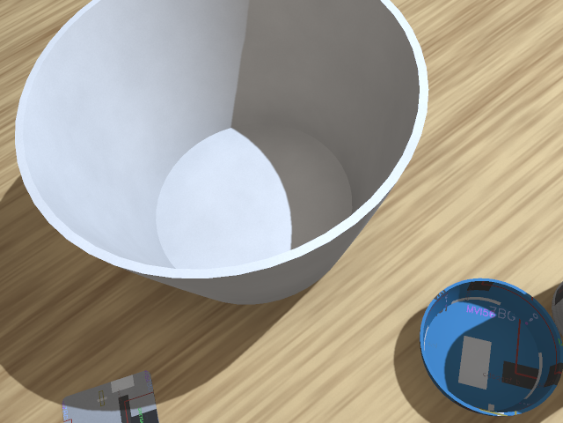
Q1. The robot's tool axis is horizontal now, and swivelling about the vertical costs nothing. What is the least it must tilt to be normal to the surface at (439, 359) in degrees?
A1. 90 deg

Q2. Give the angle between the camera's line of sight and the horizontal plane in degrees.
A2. 61 deg

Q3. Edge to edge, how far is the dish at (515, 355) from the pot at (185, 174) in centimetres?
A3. 5.5 cm

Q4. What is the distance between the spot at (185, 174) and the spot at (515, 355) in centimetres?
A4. 24.2 cm

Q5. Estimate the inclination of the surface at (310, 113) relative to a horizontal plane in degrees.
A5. 76 deg

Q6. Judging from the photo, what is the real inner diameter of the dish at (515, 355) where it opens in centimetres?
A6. 7.0 cm

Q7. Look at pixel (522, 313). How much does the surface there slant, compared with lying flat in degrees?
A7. 77 deg

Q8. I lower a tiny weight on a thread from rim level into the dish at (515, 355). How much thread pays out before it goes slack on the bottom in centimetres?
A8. 2.2 cm

